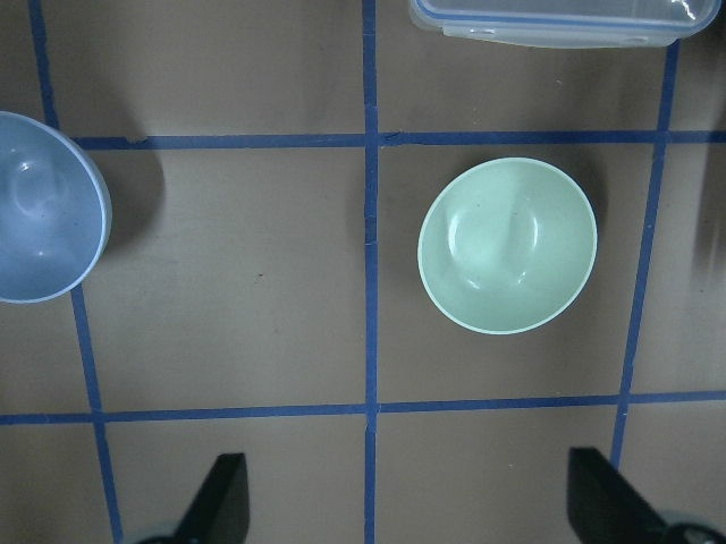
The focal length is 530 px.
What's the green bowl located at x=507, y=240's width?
13.2cm
